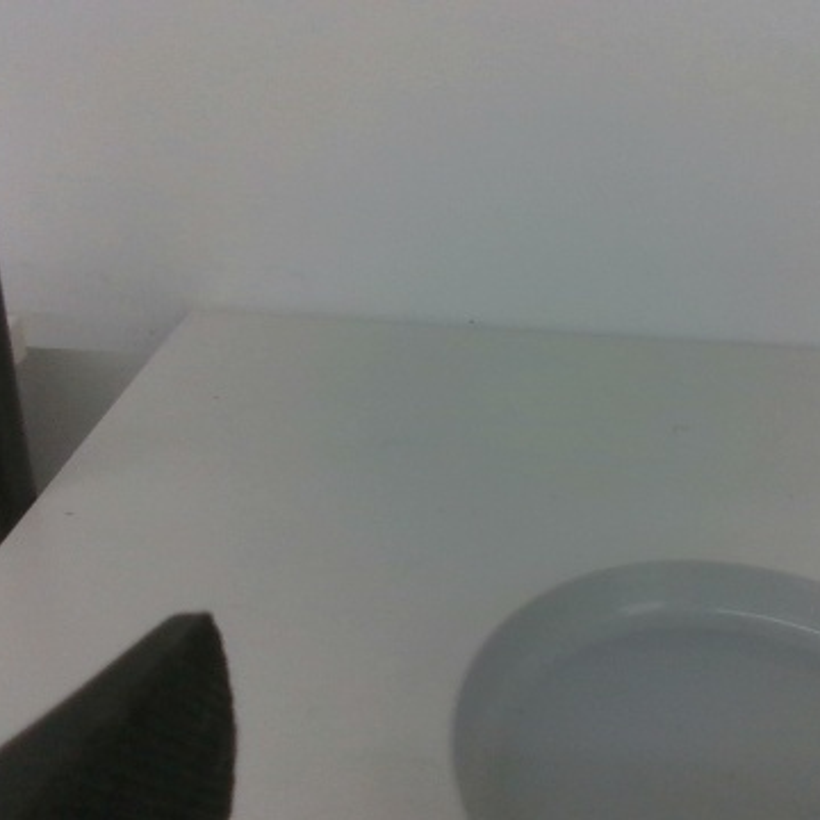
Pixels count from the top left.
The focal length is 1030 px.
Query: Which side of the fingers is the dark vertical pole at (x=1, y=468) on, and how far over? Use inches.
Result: Just about 8.6in to the left.
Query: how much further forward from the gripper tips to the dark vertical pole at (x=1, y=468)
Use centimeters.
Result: Around 29.5cm forward.
